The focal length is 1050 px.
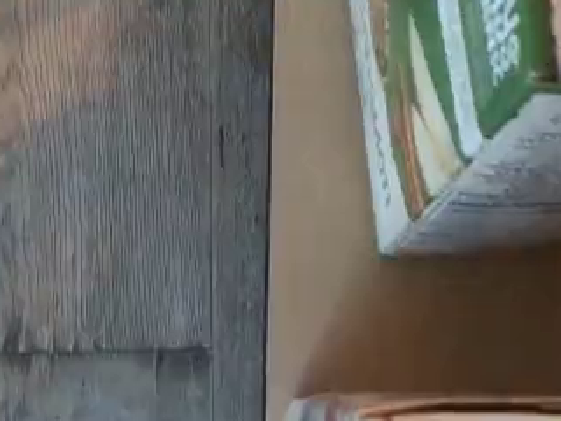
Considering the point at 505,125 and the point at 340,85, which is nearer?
the point at 505,125

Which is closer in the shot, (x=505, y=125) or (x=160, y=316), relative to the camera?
(x=505, y=125)

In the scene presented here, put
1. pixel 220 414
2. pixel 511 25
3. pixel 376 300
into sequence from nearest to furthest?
pixel 511 25 < pixel 376 300 < pixel 220 414

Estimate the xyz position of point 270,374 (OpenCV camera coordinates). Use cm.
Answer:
(-0.3, 5.5, 35.1)

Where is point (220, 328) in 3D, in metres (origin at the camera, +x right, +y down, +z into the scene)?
(-0.025, 0.048, 0.432)

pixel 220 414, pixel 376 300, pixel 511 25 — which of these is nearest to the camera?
pixel 511 25

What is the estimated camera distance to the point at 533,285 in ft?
1.159

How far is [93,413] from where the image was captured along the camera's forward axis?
16.80 inches

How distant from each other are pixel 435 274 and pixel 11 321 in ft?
0.597

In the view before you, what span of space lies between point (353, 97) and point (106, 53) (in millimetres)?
136

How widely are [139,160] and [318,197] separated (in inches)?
4.44

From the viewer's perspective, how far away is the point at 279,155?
0.365m

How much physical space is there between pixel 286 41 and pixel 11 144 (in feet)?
0.463

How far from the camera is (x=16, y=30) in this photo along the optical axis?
0.458 metres

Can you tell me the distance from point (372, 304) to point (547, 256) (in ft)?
0.204

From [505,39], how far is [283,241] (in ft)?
0.655

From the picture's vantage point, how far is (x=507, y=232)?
0.304m

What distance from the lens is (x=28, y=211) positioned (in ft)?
1.452

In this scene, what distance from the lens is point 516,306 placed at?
0.352 meters

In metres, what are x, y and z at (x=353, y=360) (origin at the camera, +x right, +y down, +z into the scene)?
(0.024, 0.050, 0.350)

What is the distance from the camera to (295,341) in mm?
352

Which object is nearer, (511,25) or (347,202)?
(511,25)

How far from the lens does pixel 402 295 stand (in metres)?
0.353
